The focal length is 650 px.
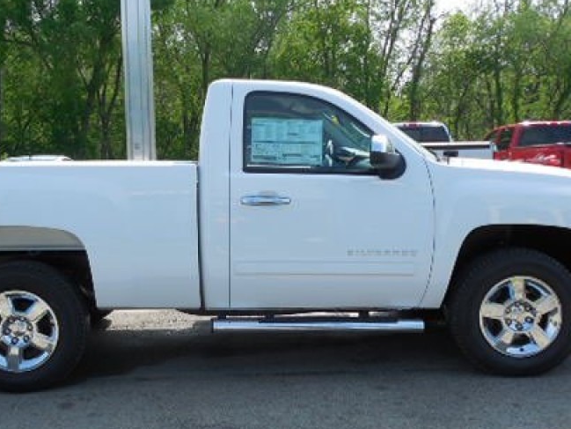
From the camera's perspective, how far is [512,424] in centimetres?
380

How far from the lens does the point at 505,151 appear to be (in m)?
16.4

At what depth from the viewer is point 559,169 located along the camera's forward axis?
15.9 ft

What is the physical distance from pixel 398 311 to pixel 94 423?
7.38 ft

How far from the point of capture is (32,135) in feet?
86.9

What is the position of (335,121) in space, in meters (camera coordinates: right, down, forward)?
(0.34, -0.63, 4.48)

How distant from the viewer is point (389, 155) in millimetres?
4229

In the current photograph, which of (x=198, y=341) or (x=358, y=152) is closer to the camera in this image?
(x=358, y=152)

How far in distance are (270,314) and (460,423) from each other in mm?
1451

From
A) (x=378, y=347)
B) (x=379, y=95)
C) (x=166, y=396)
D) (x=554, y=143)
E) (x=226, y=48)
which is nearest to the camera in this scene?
(x=166, y=396)

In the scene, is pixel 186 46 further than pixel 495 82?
No

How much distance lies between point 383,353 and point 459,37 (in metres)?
31.5

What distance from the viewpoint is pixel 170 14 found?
23954mm

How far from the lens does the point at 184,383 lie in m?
4.49

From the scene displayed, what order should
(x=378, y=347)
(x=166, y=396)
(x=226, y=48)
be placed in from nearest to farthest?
(x=166, y=396)
(x=378, y=347)
(x=226, y=48)

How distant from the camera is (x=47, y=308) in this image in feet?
14.0

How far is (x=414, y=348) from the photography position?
5.31 meters

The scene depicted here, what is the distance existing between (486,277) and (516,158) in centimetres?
1141

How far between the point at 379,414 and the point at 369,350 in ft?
4.35

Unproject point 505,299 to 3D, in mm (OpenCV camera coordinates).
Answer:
(1487, 576, 4554)

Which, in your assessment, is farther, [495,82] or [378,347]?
[495,82]

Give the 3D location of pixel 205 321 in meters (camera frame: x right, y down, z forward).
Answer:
(-0.76, 1.01, 6.13)

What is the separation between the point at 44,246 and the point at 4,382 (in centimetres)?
95
